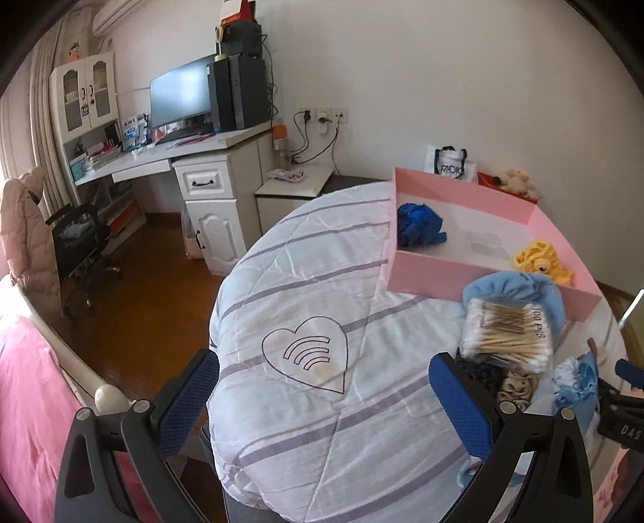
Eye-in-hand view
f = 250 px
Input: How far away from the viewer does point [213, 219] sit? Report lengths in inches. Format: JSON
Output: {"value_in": 47.2}
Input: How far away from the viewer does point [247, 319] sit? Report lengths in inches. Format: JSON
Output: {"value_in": 9.2}
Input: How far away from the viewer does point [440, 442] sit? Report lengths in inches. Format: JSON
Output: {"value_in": 5.5}
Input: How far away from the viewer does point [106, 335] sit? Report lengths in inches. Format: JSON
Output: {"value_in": 43.8}
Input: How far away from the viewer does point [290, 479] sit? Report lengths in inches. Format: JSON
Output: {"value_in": 5.3}
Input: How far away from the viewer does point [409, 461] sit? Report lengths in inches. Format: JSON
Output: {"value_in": 5.3}
